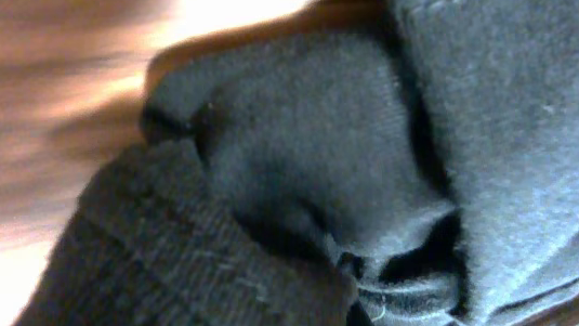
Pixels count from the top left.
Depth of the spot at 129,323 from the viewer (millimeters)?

53 mm

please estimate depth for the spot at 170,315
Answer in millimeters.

56 mm

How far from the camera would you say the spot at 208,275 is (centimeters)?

6.1 cm

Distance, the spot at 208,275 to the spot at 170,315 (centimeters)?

0.8 cm

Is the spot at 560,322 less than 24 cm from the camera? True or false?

False

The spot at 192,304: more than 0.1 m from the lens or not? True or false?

False

